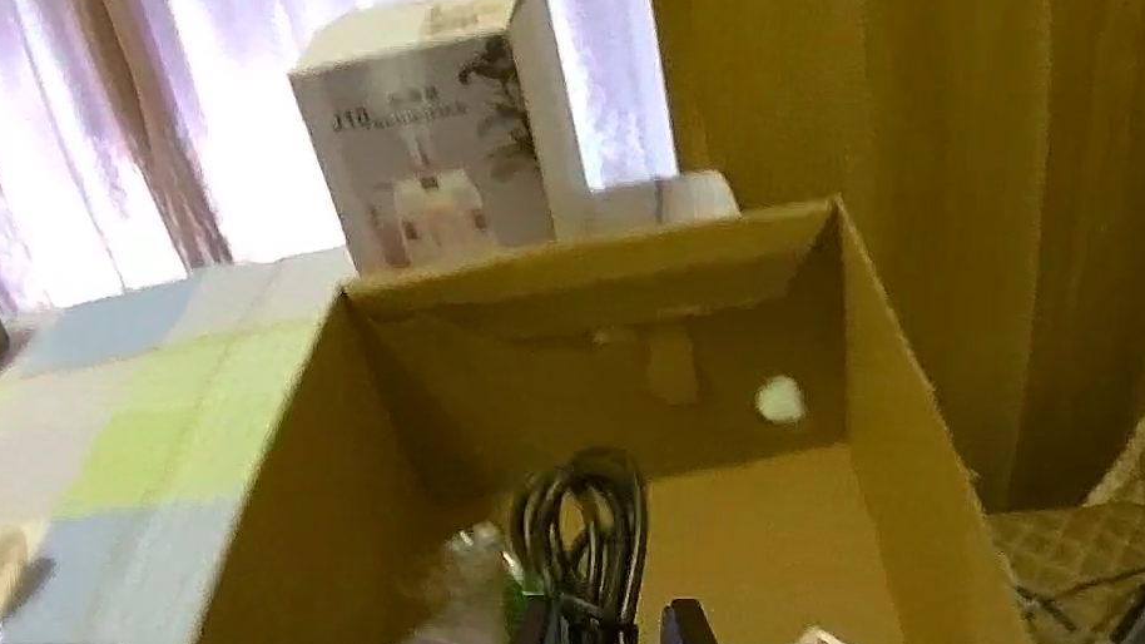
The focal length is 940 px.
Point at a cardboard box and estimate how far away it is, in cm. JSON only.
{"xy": [436, 108], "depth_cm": 49.4}
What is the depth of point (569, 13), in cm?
136.5
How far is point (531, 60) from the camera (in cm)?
50.3
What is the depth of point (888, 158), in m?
0.679
